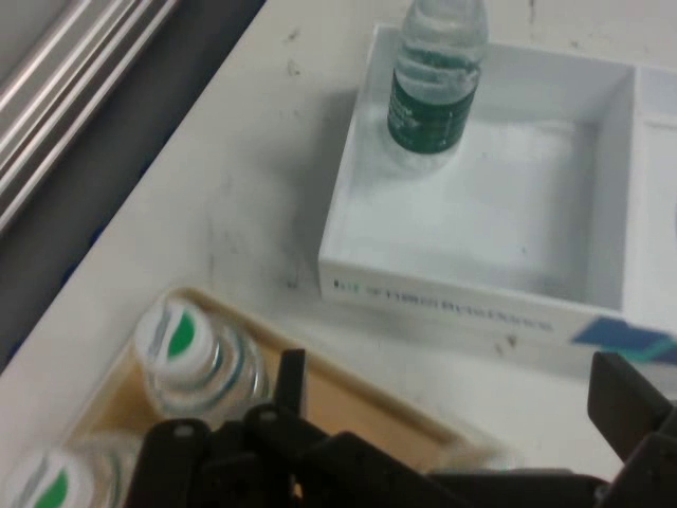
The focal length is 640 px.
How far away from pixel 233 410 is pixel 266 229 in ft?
0.668

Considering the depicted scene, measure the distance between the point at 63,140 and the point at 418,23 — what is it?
0.317 metres

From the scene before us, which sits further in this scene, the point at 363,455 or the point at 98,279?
the point at 98,279

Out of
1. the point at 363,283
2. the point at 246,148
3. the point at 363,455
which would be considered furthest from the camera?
the point at 246,148

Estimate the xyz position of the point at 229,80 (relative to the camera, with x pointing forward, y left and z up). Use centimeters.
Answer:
(56.0, 9.6, 15.0)

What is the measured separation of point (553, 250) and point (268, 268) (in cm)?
21.9

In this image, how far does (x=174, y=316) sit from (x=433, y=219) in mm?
274

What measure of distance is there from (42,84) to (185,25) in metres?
0.178

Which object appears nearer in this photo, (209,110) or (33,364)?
(33,364)

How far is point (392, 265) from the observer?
490 millimetres

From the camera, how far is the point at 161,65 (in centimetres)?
65.0

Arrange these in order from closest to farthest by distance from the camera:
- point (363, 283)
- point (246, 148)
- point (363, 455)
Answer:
1. point (363, 455)
2. point (363, 283)
3. point (246, 148)

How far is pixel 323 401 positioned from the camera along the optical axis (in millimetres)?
447

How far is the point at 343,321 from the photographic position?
47.0 centimetres

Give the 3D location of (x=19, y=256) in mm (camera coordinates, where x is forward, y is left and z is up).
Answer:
(554, 274, -3)

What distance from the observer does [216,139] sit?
1.761 ft

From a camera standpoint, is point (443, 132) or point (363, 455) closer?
point (363, 455)

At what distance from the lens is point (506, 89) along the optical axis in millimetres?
533

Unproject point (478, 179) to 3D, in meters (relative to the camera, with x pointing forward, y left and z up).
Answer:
(0.519, -0.113, 0.060)

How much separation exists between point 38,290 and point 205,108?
0.742 feet

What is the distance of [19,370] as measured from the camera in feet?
1.522

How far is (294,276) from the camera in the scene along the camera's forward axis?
48.4 cm

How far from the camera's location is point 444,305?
1.423ft
